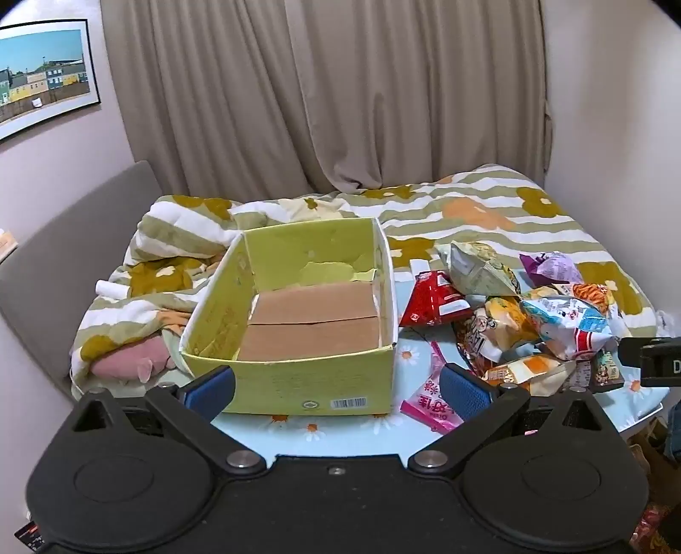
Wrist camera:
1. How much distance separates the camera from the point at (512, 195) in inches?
46.7 inches
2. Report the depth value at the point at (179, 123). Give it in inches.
50.9 inches
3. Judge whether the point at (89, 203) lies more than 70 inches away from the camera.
no
